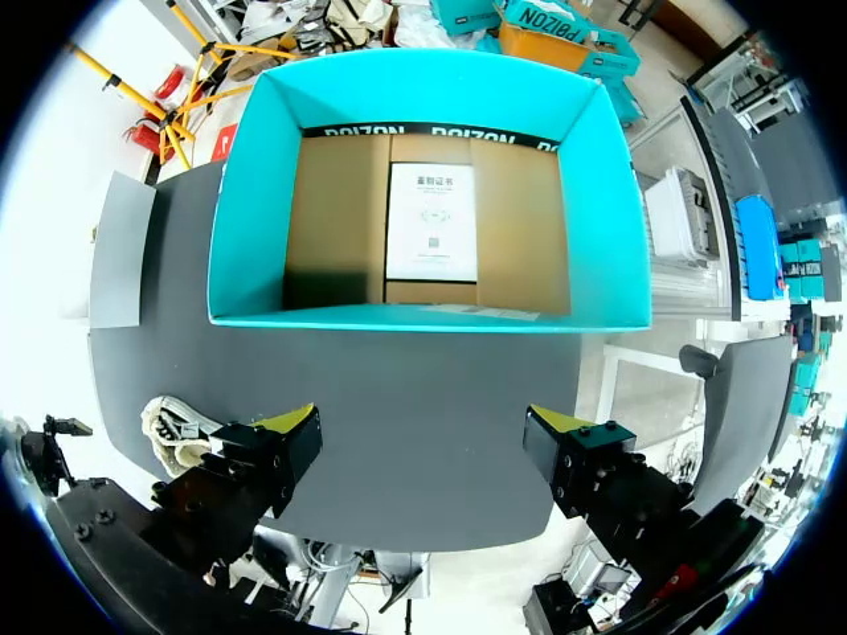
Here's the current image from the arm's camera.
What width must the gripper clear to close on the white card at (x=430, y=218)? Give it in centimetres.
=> 11.3 centimetres
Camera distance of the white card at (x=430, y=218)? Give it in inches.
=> 13.7 inches
